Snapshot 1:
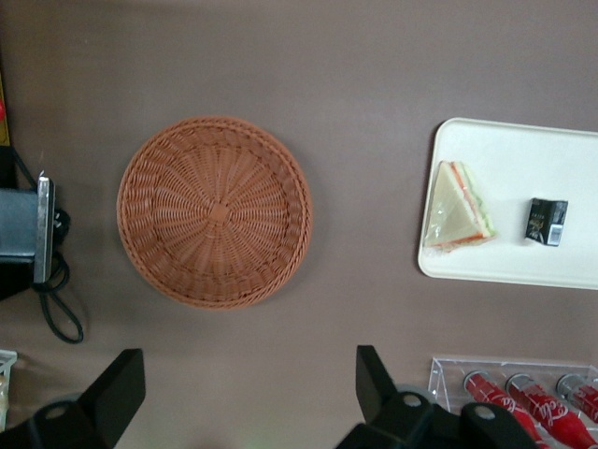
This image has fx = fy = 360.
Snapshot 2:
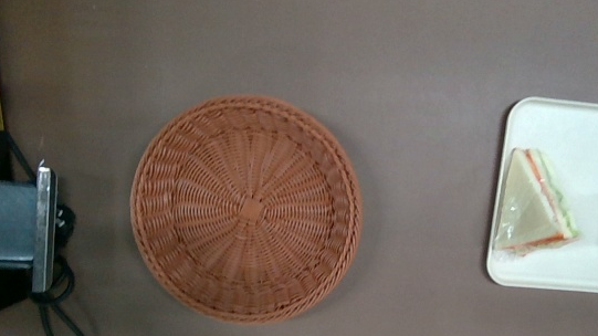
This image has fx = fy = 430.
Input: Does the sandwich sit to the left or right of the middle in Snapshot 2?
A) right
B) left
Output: A
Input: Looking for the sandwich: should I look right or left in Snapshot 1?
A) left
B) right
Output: B
